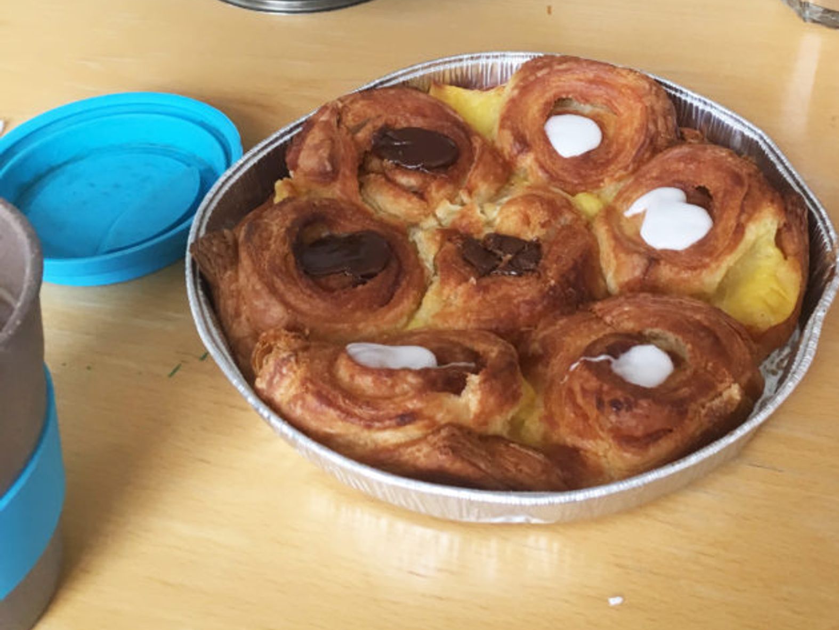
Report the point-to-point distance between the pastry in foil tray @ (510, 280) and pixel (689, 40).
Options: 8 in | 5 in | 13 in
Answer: 8 in
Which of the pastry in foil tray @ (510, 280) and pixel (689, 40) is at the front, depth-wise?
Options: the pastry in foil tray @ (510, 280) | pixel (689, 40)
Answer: the pastry in foil tray @ (510, 280)
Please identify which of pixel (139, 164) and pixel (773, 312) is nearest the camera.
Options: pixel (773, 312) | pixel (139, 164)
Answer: pixel (773, 312)
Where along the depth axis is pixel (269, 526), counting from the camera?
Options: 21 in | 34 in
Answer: 21 in
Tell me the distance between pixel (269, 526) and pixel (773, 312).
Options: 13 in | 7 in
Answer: 7 in
